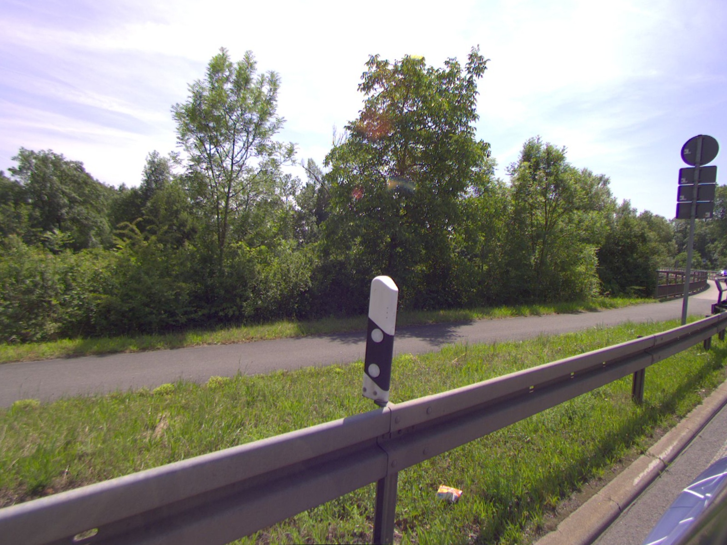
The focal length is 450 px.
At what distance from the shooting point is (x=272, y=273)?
10.3 m

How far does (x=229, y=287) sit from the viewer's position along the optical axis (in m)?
9.88

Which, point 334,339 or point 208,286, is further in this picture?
point 208,286

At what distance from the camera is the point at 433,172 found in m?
12.9

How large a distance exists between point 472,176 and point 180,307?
8.26 m

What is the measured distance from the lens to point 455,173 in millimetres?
11854

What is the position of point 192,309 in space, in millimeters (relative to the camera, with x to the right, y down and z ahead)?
(-3640, 756, 9388)

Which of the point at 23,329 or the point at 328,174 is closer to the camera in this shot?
the point at 23,329

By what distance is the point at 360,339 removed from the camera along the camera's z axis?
8.62 meters

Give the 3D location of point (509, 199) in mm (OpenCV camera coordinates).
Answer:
(4725, -2295, 14972)

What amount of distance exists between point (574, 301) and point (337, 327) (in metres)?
9.17

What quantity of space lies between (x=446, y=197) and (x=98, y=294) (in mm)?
8350

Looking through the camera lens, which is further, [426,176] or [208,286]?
[426,176]

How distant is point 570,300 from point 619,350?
8.53 meters

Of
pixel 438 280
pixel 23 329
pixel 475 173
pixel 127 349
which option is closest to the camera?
pixel 127 349

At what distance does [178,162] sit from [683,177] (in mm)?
11457

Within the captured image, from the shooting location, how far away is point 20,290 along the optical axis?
8179mm

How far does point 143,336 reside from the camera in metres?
7.83

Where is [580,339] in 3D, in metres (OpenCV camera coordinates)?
(3.97, 1.18, 8.58)

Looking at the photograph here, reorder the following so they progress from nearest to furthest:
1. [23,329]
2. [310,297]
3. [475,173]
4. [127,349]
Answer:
[127,349] → [23,329] → [310,297] → [475,173]

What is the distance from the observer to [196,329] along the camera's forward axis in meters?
8.61

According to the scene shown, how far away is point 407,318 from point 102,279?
6.81 meters

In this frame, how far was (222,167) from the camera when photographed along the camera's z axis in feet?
32.0
